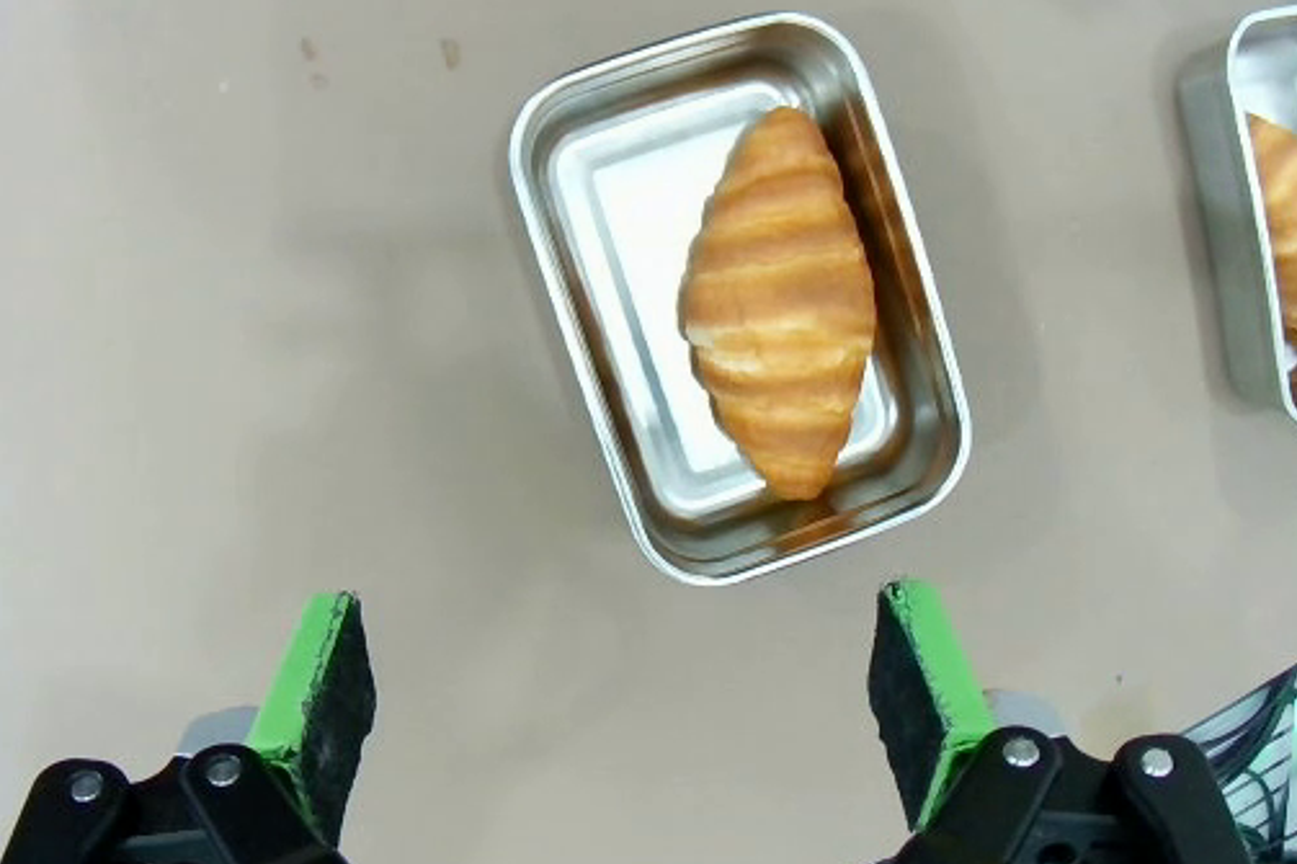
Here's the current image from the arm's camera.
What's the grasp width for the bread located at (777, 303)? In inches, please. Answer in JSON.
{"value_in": 2.7}
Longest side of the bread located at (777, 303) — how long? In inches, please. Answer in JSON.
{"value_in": 4.9}
